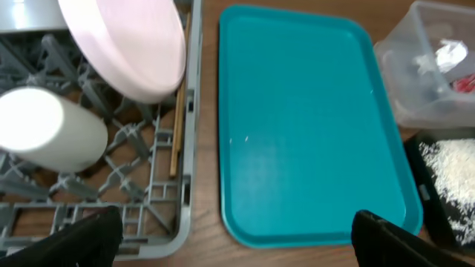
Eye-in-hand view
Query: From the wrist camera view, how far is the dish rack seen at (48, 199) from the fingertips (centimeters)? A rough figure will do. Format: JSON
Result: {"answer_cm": 28}
